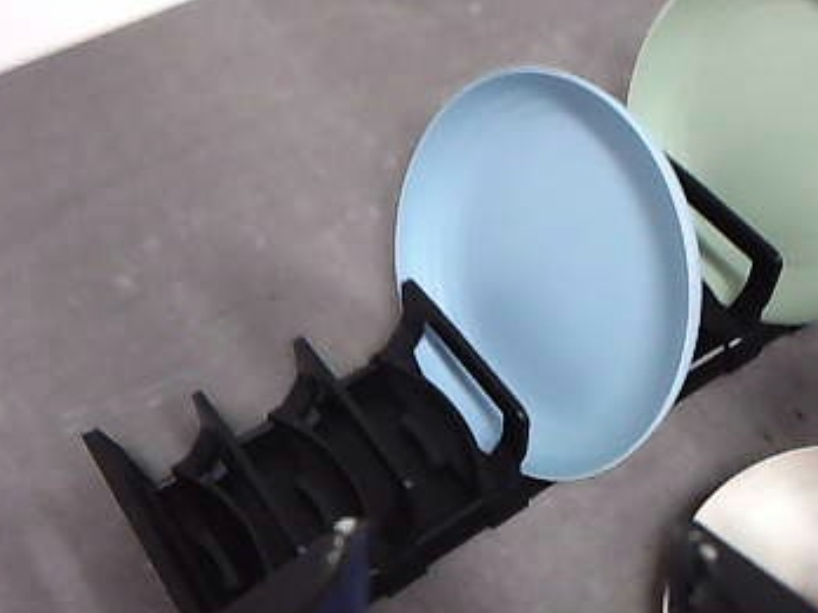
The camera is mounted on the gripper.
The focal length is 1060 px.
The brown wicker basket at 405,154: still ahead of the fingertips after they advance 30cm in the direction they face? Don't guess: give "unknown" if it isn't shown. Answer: unknown
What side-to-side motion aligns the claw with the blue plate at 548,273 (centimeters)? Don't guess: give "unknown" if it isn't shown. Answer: right 1.5cm
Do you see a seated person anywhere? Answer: no
